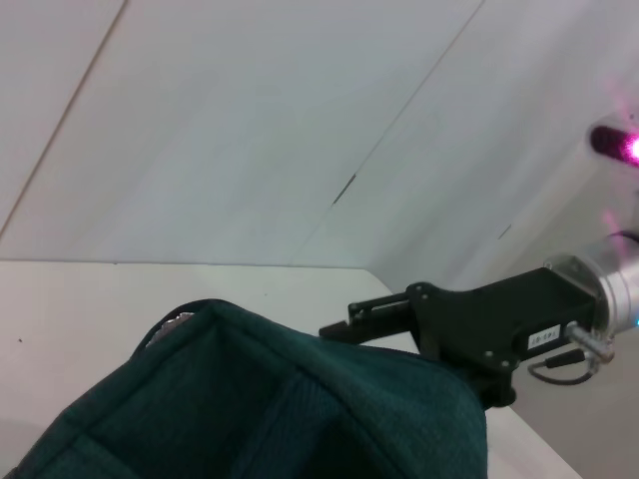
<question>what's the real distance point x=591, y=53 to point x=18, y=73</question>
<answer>84.1cm</answer>
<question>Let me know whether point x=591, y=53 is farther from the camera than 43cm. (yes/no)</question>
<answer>yes</answer>
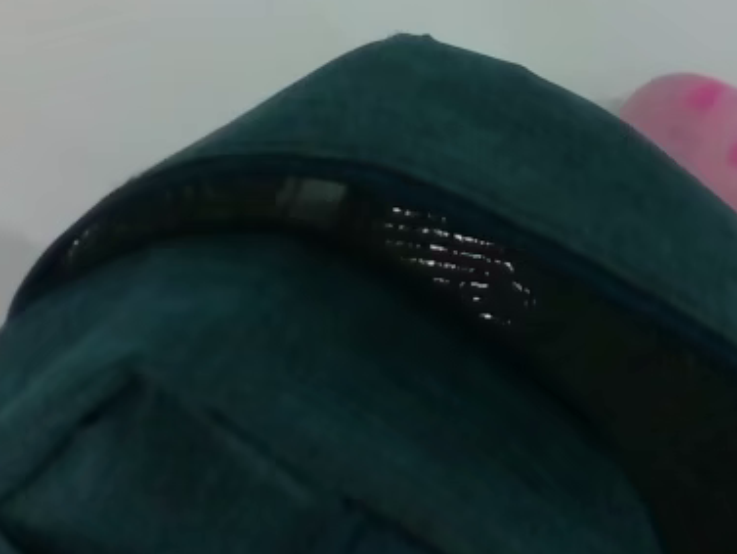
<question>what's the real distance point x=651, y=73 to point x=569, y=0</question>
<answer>4.4cm</answer>
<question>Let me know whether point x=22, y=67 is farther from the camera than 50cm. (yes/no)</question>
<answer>no</answer>
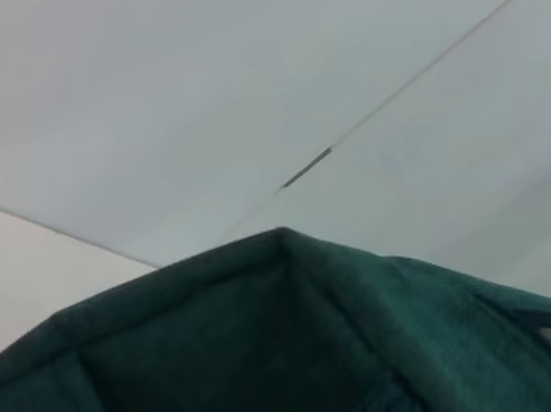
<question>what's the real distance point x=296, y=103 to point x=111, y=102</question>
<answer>12.8cm</answer>
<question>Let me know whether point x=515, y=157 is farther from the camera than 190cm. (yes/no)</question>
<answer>no</answer>
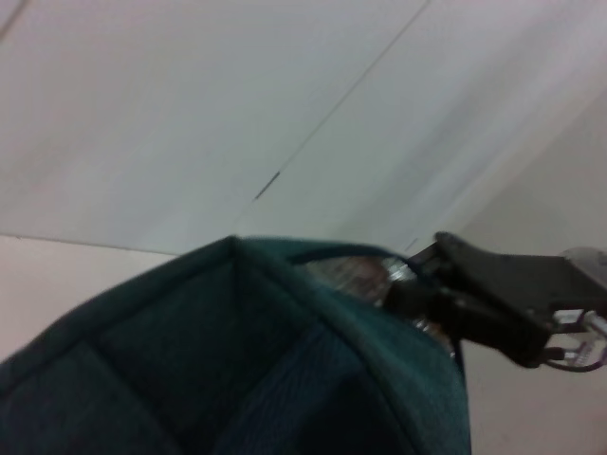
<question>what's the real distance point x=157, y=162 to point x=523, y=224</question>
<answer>130.1cm</answer>
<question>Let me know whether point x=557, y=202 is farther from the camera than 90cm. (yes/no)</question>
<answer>yes</answer>
